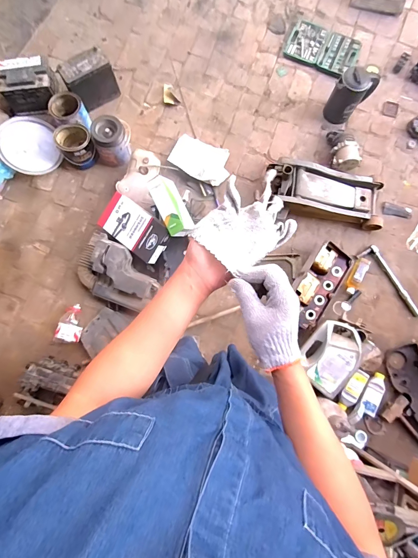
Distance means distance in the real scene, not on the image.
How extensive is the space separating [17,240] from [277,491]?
1.659 metres

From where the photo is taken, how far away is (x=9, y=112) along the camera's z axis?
64.11 inches

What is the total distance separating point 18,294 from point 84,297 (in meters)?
0.313

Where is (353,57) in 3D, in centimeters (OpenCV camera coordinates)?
(79.2, -121.0, 172.8)

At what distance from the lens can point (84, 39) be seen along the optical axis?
1734 millimetres

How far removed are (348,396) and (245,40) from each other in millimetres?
1908

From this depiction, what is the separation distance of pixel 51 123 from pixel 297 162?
1242 mm

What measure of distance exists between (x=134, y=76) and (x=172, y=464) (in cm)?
194.7

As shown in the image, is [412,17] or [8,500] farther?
[412,17]

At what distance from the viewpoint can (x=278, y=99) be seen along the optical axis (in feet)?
5.524

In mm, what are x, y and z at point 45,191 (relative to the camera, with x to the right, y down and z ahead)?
(-818, -438, 1579)

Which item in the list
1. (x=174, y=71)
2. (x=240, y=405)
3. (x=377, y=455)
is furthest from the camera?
(x=174, y=71)

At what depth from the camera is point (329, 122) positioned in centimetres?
163.5

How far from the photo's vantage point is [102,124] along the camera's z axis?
146.0 cm

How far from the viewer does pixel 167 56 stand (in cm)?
173.2

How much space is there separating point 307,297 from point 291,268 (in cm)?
15.6

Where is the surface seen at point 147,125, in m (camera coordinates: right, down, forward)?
(-0.322, -0.799, 1.650)

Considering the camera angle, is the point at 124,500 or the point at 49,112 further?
the point at 49,112

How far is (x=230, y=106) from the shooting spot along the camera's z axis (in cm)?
167.5

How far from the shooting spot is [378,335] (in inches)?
56.38

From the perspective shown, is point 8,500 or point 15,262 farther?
point 15,262

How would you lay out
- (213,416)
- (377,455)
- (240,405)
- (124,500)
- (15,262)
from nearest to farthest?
1. (124,500)
2. (213,416)
3. (240,405)
4. (377,455)
5. (15,262)

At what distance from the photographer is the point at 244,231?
445 mm
